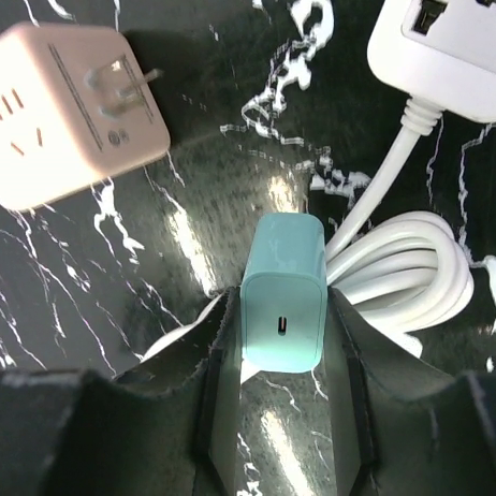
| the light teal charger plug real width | 2.7 cm. |
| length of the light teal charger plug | 5.6 cm. |
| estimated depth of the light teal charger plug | 13.0 cm. |
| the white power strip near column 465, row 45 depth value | 11.9 cm. |
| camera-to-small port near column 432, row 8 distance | 11.8 cm. |
